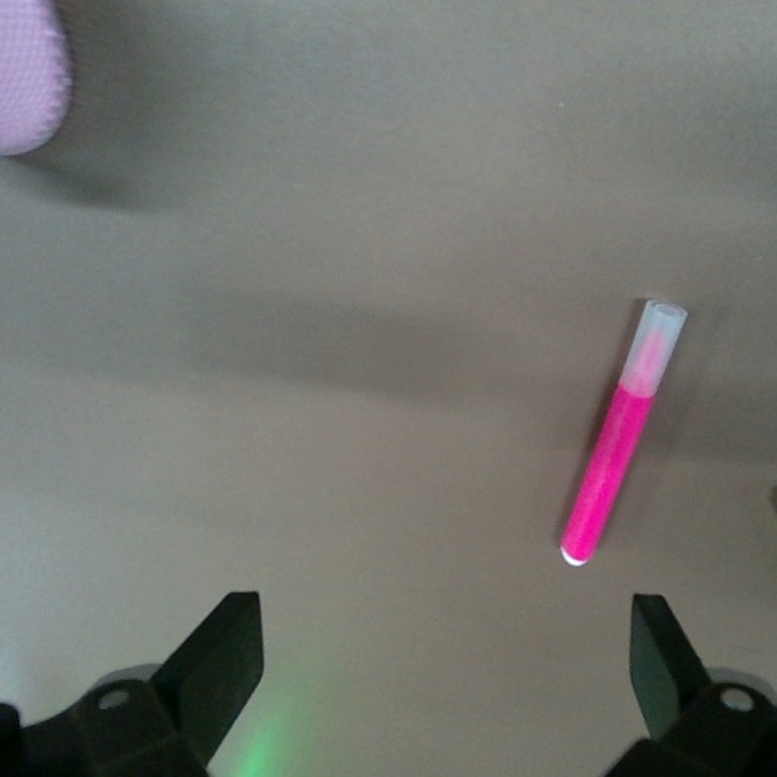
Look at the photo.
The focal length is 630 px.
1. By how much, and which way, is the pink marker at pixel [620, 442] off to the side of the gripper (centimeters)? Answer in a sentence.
The side offset from the fingertips to the pink marker at pixel [620, 442] works out to 6.7cm right.
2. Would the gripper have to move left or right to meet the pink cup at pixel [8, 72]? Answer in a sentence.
The side of the gripper that the pink cup at pixel [8, 72] is on is the left.
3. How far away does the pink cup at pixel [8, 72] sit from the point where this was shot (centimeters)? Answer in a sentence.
From the lens, the pink cup at pixel [8, 72] is about 21.9cm away.
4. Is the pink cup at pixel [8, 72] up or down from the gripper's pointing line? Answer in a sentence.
In the gripper frame, pointing straight at the pink cup at pixel [8, 72] requires the gripper to move up.
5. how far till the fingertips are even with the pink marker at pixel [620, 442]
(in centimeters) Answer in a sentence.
For the fingertips to be even with the pink marker at pixel [620, 442], the arm must advance 10.2cm.
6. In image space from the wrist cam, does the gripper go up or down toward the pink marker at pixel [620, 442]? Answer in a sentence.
Judging by the wrist camera, the tool tip reaches alignment with the pink marker at pixel [620, 442] by moving up.
